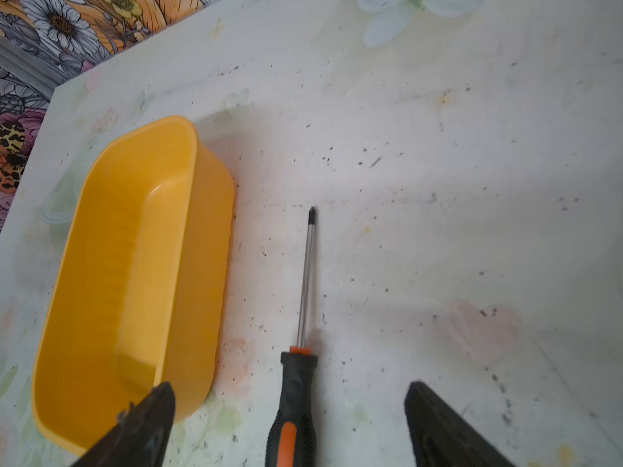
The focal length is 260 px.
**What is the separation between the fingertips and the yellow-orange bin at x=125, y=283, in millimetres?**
266 mm

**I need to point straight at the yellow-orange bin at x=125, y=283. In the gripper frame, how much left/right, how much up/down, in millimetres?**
left by 185 mm, down by 81 mm

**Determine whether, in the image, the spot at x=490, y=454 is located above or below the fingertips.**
below

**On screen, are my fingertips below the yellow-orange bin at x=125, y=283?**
yes

